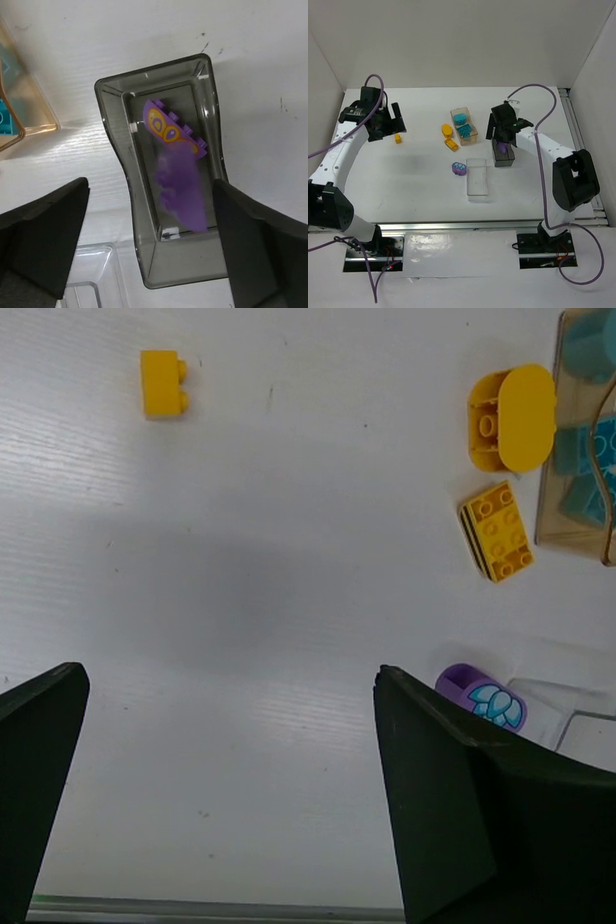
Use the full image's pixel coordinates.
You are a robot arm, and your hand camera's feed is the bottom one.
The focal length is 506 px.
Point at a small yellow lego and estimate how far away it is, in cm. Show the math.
Position in the image: (165, 382)
Edges: (163, 350), (165, 417)
Span in the image = √((165 - 163)² + (417 - 350)²) = 67 px
Real span ≈ 3.4 cm
Depth = focal length × real span / span in the image = 506 × 3.4 / 67 = 25.7 cm
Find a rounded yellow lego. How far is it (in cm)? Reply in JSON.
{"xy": [514, 417], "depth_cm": 30.5}
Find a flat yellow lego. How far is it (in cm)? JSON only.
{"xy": [497, 531], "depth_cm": 33.7}
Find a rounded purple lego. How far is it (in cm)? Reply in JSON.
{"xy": [478, 696], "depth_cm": 35.9}
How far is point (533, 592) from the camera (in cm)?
37.8
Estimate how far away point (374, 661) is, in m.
0.370
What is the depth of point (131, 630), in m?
0.329
